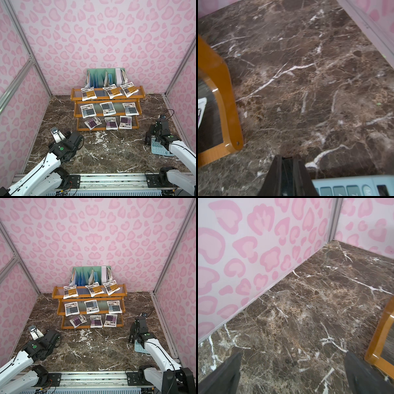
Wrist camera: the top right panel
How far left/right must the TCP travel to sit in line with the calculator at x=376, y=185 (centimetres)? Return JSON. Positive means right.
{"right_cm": 11.2}
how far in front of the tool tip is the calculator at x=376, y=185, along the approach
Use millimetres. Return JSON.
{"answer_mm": 15}
